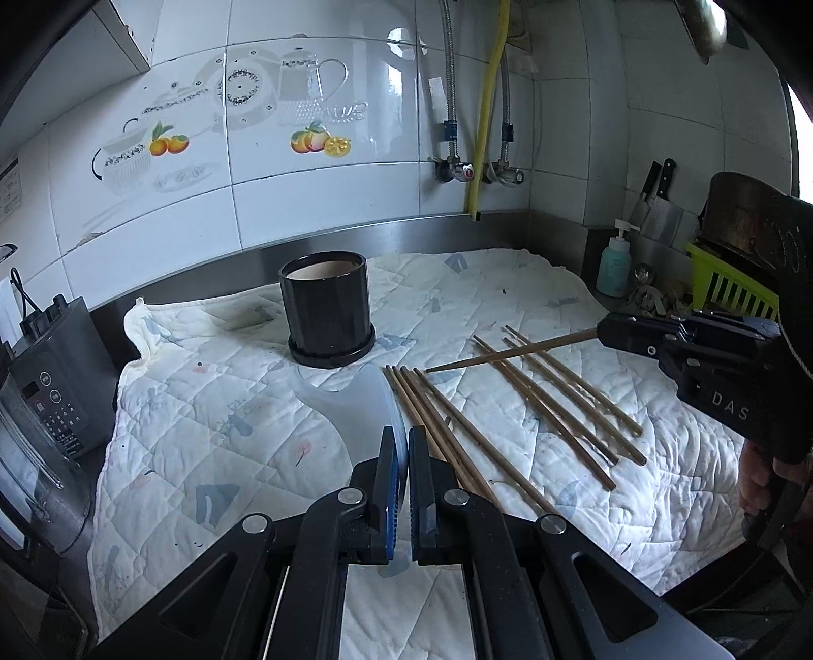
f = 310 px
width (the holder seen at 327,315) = 10.0 cm
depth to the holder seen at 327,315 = 33.8 cm
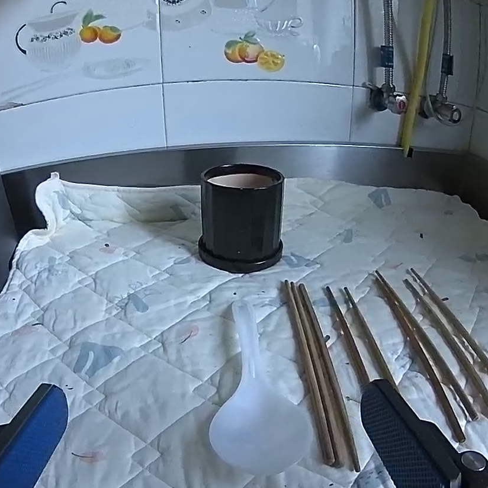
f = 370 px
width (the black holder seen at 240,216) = 10.2 cm
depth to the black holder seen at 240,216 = 42.8 cm
